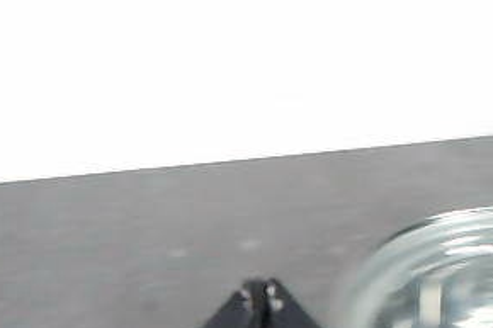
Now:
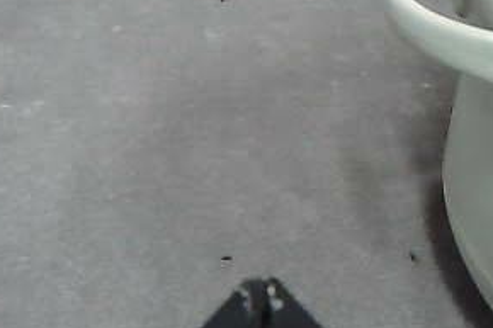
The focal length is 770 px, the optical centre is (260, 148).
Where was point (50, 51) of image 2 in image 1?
out of view
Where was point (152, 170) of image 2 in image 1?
out of view
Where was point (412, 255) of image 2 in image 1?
out of view
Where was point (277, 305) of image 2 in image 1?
on the gripper
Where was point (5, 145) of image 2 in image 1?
out of view
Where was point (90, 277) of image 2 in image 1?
out of view
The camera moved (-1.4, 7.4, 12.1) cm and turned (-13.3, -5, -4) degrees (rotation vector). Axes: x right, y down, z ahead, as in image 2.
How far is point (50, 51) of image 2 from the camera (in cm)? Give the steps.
Same point in image 1: out of view, so can't triangulate
Depth ≈ 44.3 cm
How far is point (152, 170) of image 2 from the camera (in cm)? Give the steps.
Same point in image 1: out of view, so can't triangulate
Depth ≈ 34.9 cm
